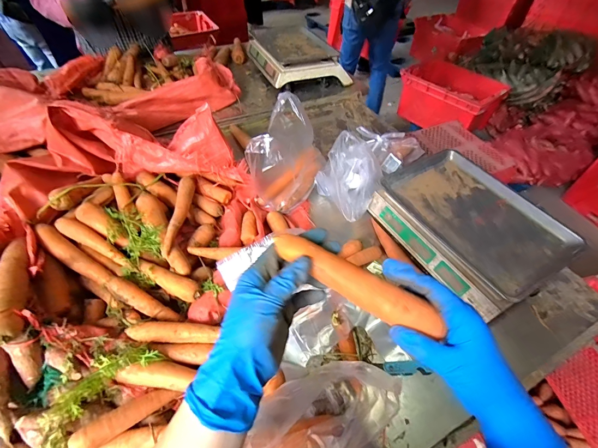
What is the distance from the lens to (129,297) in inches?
21.21

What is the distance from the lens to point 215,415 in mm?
233

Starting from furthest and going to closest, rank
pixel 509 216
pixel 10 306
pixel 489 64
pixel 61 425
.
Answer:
pixel 489 64, pixel 509 216, pixel 10 306, pixel 61 425

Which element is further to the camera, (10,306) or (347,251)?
(347,251)

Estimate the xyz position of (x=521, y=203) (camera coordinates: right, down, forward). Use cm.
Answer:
(46.0, -4.2, 63.1)

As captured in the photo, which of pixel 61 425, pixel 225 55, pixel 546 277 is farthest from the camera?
pixel 225 55

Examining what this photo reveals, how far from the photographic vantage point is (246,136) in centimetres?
92.1

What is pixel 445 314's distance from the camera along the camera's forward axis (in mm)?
272

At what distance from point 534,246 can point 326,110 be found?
761 mm

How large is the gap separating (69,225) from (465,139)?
1.457 metres

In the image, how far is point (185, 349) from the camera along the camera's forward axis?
0.494 metres

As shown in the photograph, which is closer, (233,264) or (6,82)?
(233,264)

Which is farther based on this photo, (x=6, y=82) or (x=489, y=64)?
(x=489, y=64)

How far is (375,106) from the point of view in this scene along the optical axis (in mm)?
2216

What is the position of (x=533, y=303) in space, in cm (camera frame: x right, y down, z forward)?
(48.1, 16.3, 62.8)

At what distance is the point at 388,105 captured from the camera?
2.599m

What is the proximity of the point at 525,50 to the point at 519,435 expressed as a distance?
2394 millimetres

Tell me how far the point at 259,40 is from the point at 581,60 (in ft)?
6.586

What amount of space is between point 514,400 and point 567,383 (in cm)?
94.4

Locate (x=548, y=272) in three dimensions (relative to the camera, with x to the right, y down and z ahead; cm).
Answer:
(43.8, 8.6, 53.7)

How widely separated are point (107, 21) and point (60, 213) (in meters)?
0.869

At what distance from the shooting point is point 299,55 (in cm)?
104.1

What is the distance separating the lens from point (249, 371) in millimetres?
253
